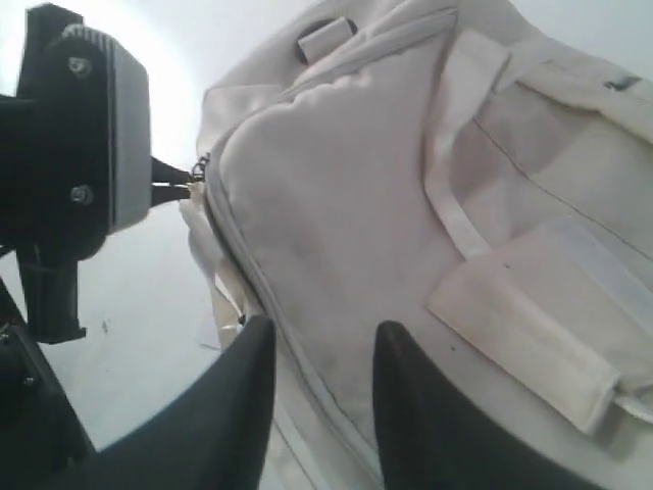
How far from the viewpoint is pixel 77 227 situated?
0.19m

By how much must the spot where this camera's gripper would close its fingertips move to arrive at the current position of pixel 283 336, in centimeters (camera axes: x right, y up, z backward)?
(-2.5, -3.7, -18.7)

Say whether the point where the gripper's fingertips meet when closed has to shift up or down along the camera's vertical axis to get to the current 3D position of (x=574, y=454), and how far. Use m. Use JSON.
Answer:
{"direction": "down", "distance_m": 0.102}

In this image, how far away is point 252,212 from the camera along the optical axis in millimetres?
313

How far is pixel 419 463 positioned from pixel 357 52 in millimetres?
325

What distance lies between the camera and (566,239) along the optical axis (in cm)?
34.7

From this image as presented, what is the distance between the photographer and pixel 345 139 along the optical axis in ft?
1.15

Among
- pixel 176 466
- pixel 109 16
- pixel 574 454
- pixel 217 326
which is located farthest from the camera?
pixel 109 16

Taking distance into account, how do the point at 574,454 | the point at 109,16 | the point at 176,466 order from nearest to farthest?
the point at 176,466
the point at 574,454
the point at 109,16

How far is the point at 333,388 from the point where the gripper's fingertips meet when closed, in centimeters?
20.5

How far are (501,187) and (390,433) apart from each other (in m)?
0.32

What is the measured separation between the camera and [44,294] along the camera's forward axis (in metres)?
0.20

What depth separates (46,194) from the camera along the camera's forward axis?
0.601ft

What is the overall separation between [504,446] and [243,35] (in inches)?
26.75

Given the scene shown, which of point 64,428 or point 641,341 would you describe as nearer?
point 641,341

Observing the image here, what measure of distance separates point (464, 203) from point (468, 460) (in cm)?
33.1

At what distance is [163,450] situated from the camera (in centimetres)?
6.6

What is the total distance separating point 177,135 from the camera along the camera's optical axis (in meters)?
0.63

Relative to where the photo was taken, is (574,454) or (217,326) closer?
(574,454)

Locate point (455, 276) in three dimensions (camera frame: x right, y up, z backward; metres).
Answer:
(0.092, -0.037, -0.354)

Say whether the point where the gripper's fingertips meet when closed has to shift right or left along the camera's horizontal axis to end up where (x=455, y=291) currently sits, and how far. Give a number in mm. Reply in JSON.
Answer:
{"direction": "right", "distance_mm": 91}

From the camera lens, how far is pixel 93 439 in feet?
1.55

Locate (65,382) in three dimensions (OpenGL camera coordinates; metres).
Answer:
(-0.264, -0.162, -0.517)

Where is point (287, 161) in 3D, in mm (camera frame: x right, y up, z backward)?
(-25, 41, -330)

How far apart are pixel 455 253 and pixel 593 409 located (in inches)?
5.09

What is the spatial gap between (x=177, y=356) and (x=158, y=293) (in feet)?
0.26

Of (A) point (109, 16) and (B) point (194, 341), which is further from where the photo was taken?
(A) point (109, 16)
